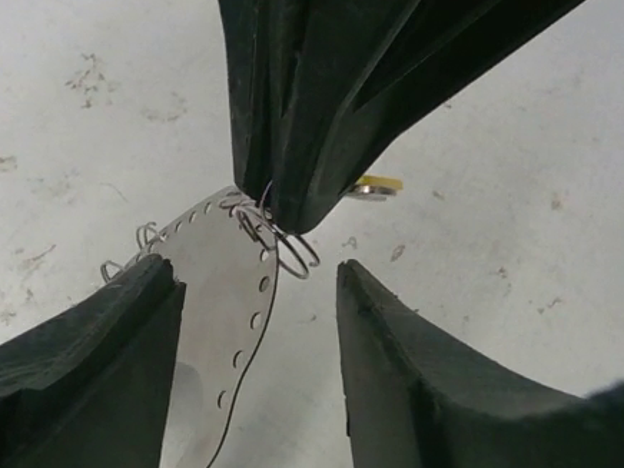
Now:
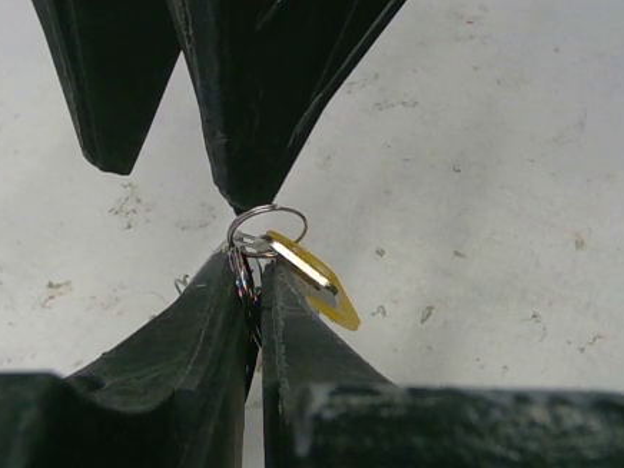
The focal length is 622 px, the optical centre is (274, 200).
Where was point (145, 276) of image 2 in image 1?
[102, 165]
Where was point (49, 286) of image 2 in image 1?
out of view
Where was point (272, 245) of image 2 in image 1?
moved
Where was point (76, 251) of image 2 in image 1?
[24, 123]
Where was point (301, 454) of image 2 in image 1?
on the gripper
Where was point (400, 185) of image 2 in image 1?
hidden
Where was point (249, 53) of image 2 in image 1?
moved
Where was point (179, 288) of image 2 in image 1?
[140, 184]
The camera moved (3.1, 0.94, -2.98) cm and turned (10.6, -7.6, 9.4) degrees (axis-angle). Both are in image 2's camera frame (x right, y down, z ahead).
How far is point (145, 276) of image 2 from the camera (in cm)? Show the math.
Same point in image 1: (102, 165)
Lens distortion: small
Corrected for the turn = (102, 165) rotated by (-10.6, 7.6, -9.4) degrees = (193, 301)
Parallax in x = 193 - 145 = 48 px
Pixels from centre = 193 - 274 = -81 px
Depth = (focal length × move right - pixels from centre × move ahead) / parallax = (622 × 3.1 - (-81) × (-2.98)) / 48 = (1928.2 - 241.38) / 48 = 1686.82 / 48 = 35.1 cm
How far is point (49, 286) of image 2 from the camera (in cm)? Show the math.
Same point in image 1: out of view, so can't triangulate
Depth ≈ 35.9 cm
